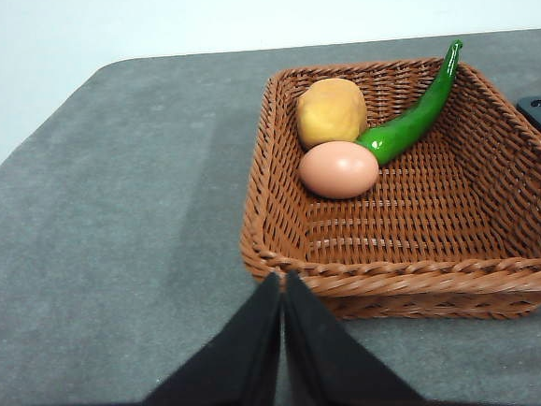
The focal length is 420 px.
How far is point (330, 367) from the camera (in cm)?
7.5
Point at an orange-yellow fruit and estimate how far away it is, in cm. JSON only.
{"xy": [332, 111], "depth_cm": 34.6}
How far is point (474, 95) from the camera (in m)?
0.364
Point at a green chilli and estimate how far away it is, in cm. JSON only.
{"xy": [416, 116], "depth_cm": 37.2}
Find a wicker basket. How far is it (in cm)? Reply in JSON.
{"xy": [285, 239], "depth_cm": 26.1}
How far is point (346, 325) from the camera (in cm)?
24.5
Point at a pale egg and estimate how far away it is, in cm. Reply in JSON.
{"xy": [340, 168], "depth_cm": 30.5}
